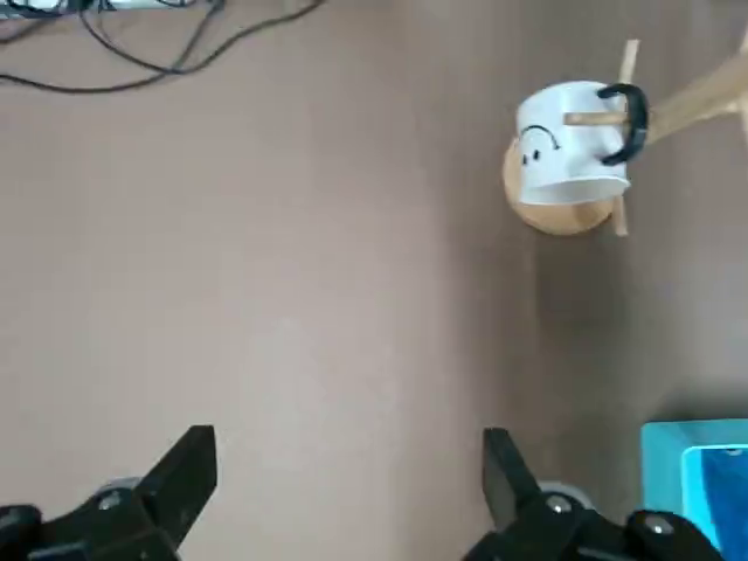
[request] Compute the x-y correction (gripper frame, no approach) needed to point the gripper at the mug near column 573, row 163. A rough figure will do. Reply in plain English.
[reply] Aiming the tool tip at the mug near column 573, row 163 without moving forward requires 17cm right and 12cm up.
[request] would 10cm of forward travel leave the gripper short of the mug near column 573, row 163
(Y/N)
[reply] Y
